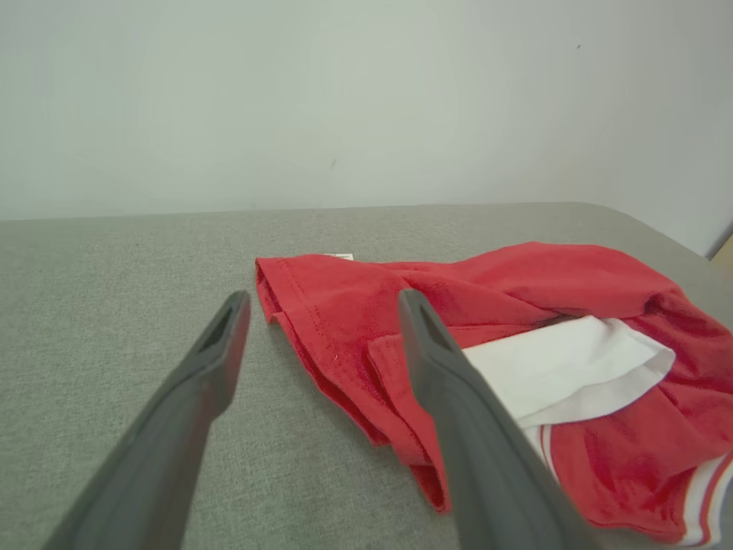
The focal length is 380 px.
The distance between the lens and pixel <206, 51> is 0.397 m.
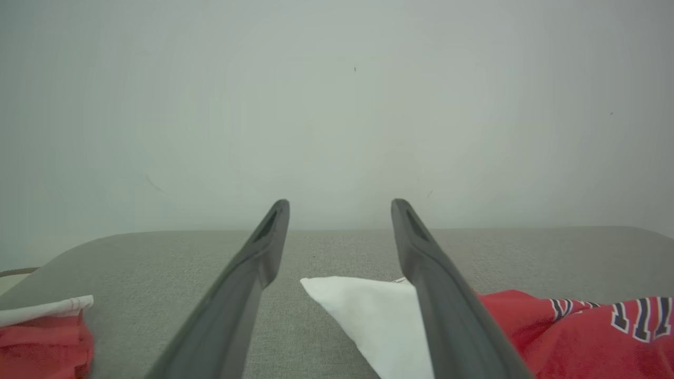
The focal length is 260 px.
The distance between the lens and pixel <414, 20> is 0.437 m.
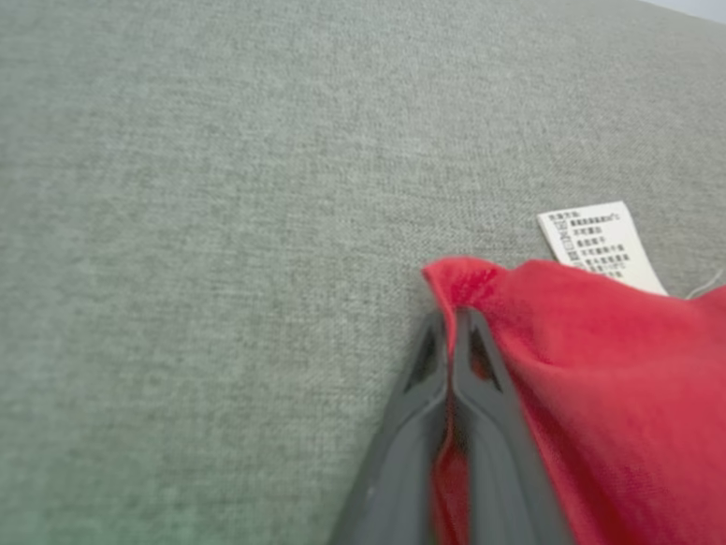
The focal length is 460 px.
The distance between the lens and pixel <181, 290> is 0.091 m.
